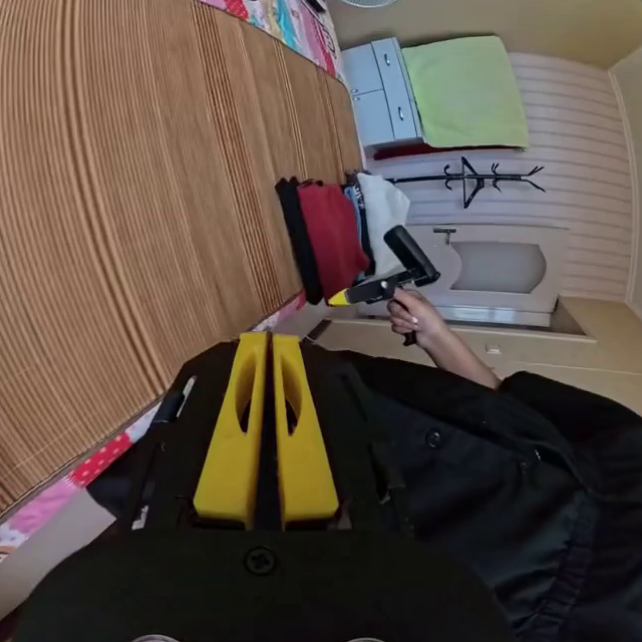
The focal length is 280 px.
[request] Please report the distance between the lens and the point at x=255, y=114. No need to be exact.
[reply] The point at x=255, y=114 sits about 49 cm away.
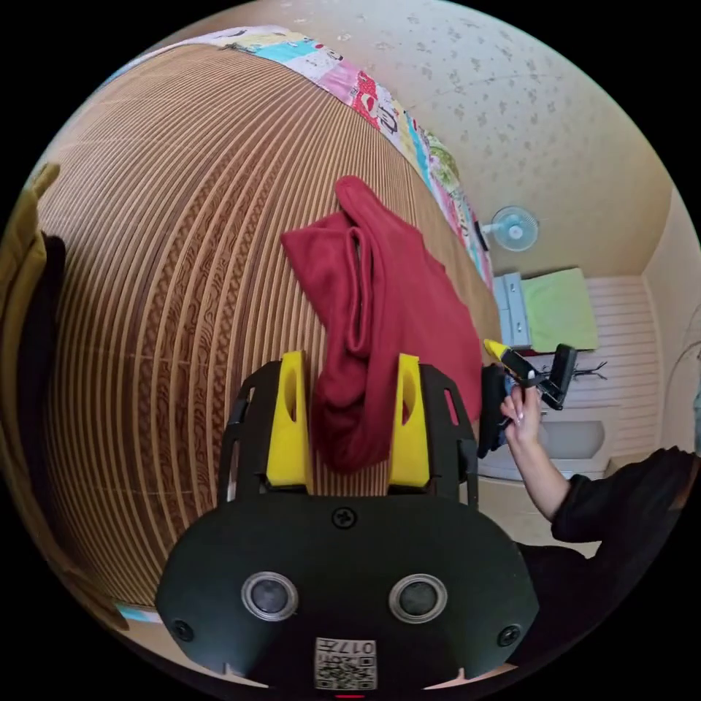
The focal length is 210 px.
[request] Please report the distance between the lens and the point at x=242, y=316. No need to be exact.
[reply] The point at x=242, y=316 sits about 13 cm away.
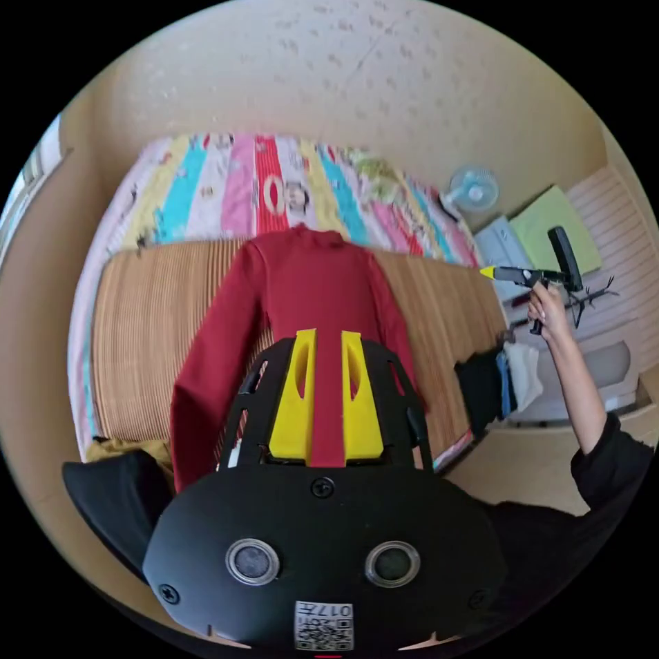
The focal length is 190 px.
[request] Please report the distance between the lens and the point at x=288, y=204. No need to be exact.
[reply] The point at x=288, y=204 sits about 55 cm away.
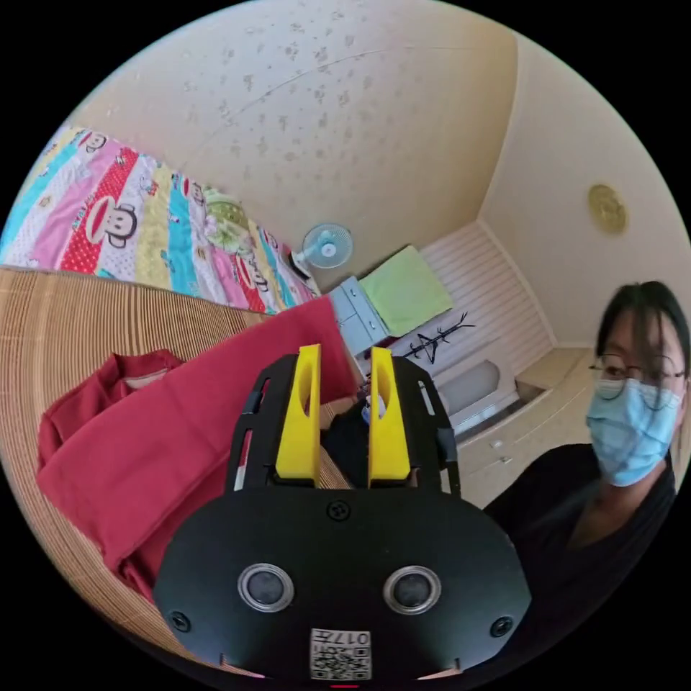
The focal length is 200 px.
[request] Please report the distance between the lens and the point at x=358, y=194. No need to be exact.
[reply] The point at x=358, y=194 sits about 114 cm away.
